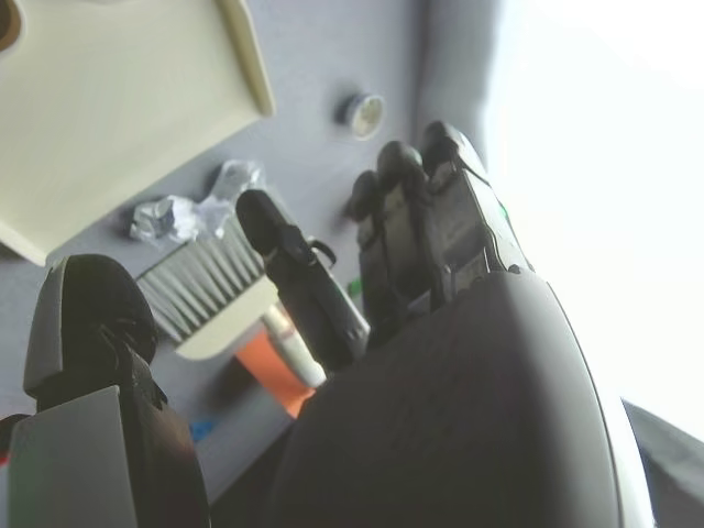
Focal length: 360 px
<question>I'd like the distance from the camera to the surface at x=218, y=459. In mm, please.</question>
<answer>572 mm</answer>
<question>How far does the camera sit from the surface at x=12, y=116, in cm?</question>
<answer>16.4 cm</answer>
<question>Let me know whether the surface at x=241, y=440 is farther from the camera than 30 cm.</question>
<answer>Yes</answer>
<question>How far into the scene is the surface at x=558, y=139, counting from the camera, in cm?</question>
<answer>35.7 cm</answer>
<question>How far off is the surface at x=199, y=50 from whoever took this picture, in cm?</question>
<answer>20.9 cm</answer>
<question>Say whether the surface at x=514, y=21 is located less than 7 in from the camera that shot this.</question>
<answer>No</answer>
